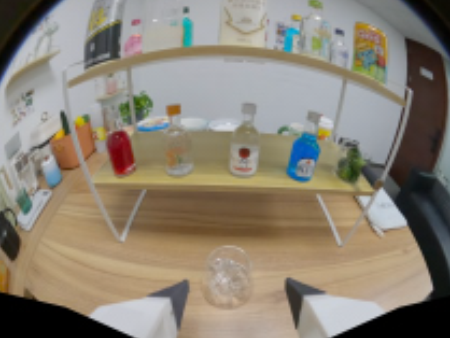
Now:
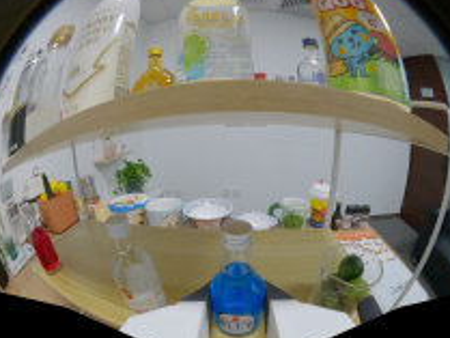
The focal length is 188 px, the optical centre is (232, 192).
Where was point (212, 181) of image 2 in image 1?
[208, 112]
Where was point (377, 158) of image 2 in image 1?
[368, 110]
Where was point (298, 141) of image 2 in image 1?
[294, 80]
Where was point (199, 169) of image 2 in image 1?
[196, 99]
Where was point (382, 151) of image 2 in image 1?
[373, 105]
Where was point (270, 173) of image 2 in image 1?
[265, 106]
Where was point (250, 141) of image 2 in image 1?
[248, 75]
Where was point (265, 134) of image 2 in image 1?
[263, 71]
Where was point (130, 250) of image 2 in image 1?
[251, 124]
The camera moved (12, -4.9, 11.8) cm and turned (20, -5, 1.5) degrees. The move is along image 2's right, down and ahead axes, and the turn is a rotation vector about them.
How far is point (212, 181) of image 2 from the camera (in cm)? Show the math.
Same point in image 1: (208, 112)
Lens distortion: too large to triangulate
Depth ≈ 203.4 cm
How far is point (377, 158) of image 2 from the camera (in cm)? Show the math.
Same point in image 1: (368, 110)
Lens distortion: too large to triangulate
Depth ≈ 180.0 cm
